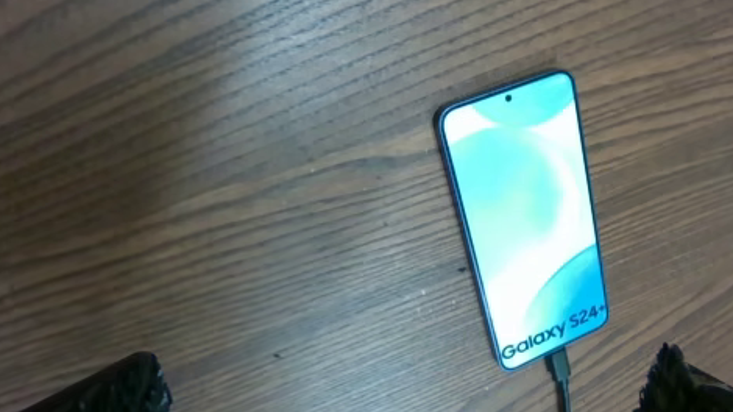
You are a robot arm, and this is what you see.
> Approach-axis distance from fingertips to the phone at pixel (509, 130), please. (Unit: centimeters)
16.9 centimeters
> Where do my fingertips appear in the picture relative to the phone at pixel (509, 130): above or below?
below
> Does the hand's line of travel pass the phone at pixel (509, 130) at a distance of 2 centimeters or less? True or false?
false
